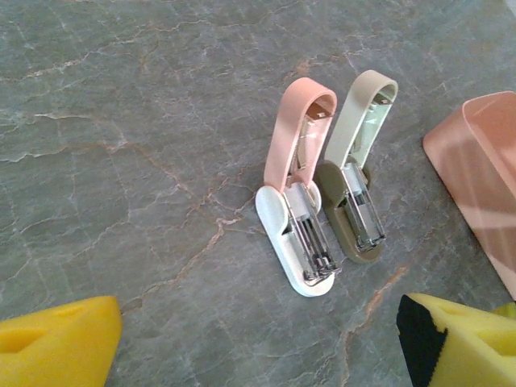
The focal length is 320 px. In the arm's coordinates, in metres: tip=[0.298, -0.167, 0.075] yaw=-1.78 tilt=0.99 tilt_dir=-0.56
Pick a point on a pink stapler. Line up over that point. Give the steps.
Pink stapler: pixel (300, 189)
Where the gripper would land: (195, 325)
Error right in the image: about 0.046 m
Error up in the image: about 0.069 m
Image right, in the arm's axes = (cos(yaw), sin(yaw)) = (cos(-1.78), sin(-1.78)) = (-0.208, -0.978)
Image up, in the arm's axes = (-sin(yaw), cos(yaw)) = (0.978, -0.208)
Move = error right * image right + error up * image up = 0.046 * (-0.208, -0.978) + 0.069 * (0.978, -0.208) = (0.058, -0.059) m
Goal = tip + move = (0.298, -0.167) + (0.058, -0.059) = (0.356, -0.226) m
Distance to move = sqrt(0.058^2 + (-0.059)^2) = 0.083 m
Lined up before the move (within 0.02 m)? 0.083 >= 0.02, so no
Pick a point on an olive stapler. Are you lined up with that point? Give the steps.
Olive stapler: pixel (355, 181)
Where the gripper would land: (195, 325)
Error right in the image: about 0.089 m
Error up in the image: about 0.085 m
Image right, in the arm's axes = (cos(yaw), sin(yaw)) = (cos(-1.78), sin(-1.78)) = (-0.208, -0.978)
Image up, in the arm's axes = (-sin(yaw), cos(yaw)) = (0.978, -0.208)
Move = error right * image right + error up * image up = 0.089 * (-0.208, -0.978) + 0.085 * (0.978, -0.208) = (0.065, -0.105) m
Goal = tip + move = (0.298, -0.167) + (0.065, -0.105) = (0.363, -0.272) m
Distance to move = sqrt(0.065^2 + (-0.105)^2) = 0.123 m
Lined up (within 0.02 m)? 0.123 >= 0.02, so no
